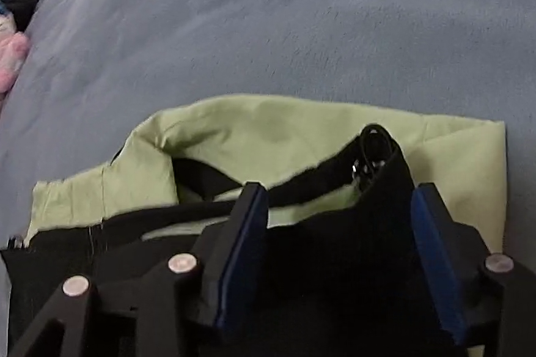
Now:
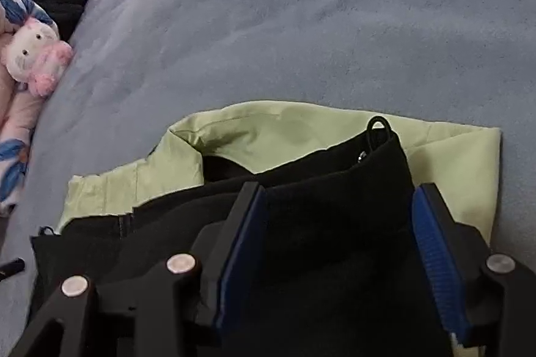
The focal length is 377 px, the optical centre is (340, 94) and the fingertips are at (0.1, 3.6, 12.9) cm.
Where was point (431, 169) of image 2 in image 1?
[430, 169]
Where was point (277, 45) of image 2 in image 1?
[245, 31]
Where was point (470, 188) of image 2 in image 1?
[472, 188]
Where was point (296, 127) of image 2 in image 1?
[275, 124]
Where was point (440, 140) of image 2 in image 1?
[439, 137]
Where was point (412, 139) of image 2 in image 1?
[408, 136]
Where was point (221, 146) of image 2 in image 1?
[191, 146]
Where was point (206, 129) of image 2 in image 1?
[173, 129]
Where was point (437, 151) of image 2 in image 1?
[437, 149]
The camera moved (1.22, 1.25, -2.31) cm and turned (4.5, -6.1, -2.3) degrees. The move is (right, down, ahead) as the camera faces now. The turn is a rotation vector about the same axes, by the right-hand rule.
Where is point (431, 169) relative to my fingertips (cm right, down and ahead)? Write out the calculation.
Same point in image 1: (430, 169)
Lens distortion: small
Without the rotation = (430, 169) rotated by (-4.5, 6.1, 2.3) degrees = (472, 208)
Shift in x = 472 − 431 = 41 px
Pixels from centre = 472 − 340 = 132 px
Depth = (focal length × move right − pixels from centre × move ahead) ÷ shift = (377 × 1.22 − 132 × (-2.31)) ÷ 41 = (459.94 − (-304.92)) ÷ 41 = 764.86 ÷ 41 = 18.7 cm
Right of the camera ≈ 4.7 cm
Down from the camera ≈ 3.9 cm
Offset = (right, down, depth) − fingertips = (4.7, 3.9, 18.7) − (0.1, 3.6, 12.9) = (4.6, 0.3, 5.8) cm
If I closed now, would that point be between the fingertips? no
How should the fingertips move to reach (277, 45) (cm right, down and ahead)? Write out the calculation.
Same point in image 1: (245, 31)
Lens distortion: too large to triangulate
Depth ≈ 32.5 cm
Right of the camera = (x − centre x) × depth ÷ focal length = (277 − 340) × 32.5 ÷ 377 = -5.4 cm
Down from the camera = (y − centre y) × depth ÷ focal length = (45 − 94) × 32.5 ÷ 377 = -4.2 cm
Offset = (right, down, depth) − fingertips = (-5.4, -4.2, 32.5) − (0.1, 3.6, 12.9) = (-5.5, -7.8, 19.6) cm
If I closed now, would that point be between the fingertips? no
